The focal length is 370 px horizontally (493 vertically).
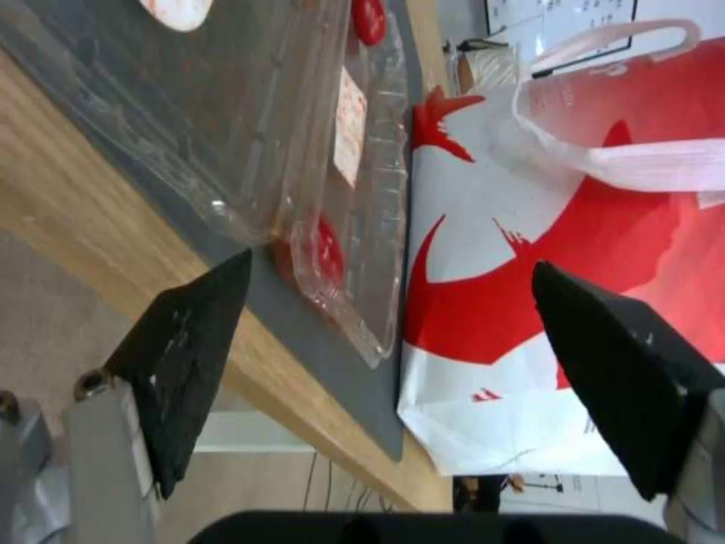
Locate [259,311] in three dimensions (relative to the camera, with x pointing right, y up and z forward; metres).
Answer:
(-0.041, -0.012, 0.144)

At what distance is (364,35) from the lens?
25.7cm

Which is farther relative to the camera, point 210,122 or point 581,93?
point 581,93

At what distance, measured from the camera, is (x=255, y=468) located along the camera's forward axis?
4.015 feet

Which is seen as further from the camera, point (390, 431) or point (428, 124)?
point (428, 124)

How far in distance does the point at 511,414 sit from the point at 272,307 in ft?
0.700

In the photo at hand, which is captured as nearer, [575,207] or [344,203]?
[344,203]

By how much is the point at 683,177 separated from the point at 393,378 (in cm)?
20.8

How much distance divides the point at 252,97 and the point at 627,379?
14.5 cm

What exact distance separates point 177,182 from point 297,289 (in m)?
0.067

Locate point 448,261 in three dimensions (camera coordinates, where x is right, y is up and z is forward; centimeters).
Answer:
(7.0, 0.6, 29.7)

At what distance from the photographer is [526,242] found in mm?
268

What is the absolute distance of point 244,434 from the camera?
61.9cm

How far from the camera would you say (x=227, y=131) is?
0.135m

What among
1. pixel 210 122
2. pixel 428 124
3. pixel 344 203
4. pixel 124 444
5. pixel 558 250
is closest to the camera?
pixel 124 444

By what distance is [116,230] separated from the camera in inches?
3.75

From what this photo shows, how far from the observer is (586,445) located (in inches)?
11.63

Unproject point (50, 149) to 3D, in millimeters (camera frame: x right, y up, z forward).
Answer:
(-71, 21, 82)

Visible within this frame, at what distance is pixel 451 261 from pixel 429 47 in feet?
1.279

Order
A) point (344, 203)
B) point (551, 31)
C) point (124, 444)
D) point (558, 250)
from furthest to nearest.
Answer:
point (551, 31) → point (558, 250) → point (344, 203) → point (124, 444)

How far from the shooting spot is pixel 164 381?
76mm

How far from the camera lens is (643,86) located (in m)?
0.262

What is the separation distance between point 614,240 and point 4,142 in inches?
11.61
